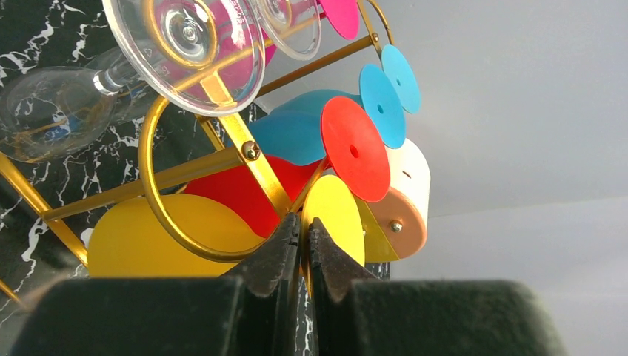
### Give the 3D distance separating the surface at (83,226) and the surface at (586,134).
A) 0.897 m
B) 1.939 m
A

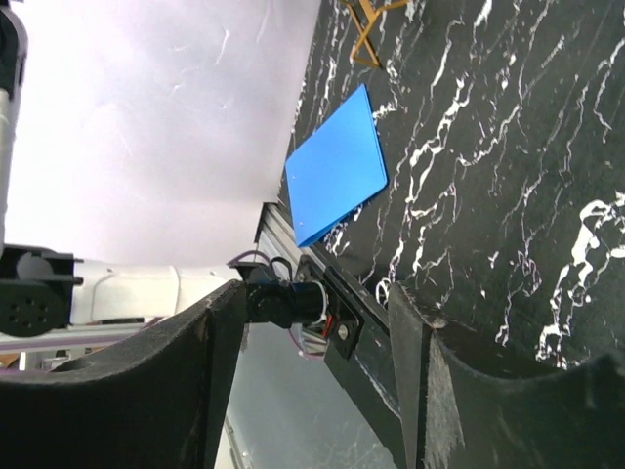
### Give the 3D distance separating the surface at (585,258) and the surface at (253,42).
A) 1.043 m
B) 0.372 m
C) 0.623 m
C

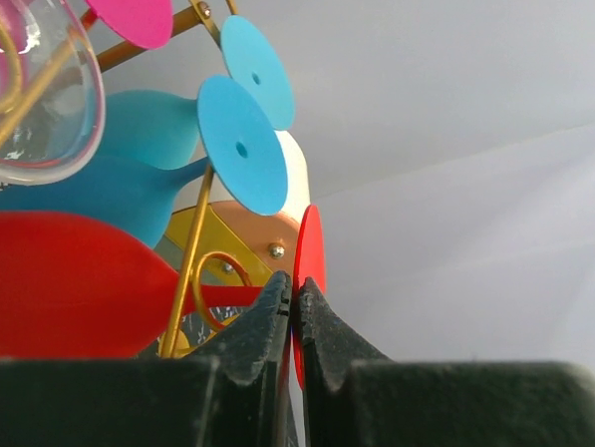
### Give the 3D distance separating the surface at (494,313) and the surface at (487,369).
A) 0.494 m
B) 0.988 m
B

